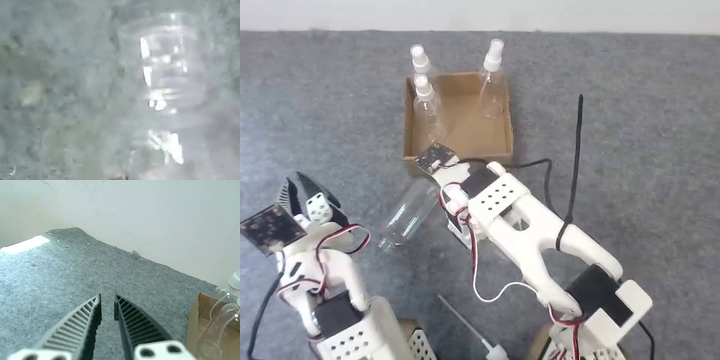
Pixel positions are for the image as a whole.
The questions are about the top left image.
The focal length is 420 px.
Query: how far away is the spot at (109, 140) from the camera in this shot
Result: About 15.7cm from the camera.
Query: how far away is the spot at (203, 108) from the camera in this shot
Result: About 14.5cm from the camera.
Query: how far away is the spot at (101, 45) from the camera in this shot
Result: About 14.9cm from the camera.
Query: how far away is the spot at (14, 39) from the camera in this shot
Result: About 15.4cm from the camera.
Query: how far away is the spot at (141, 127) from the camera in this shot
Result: About 15.1cm from the camera.
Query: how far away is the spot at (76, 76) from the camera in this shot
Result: About 15.4cm from the camera.
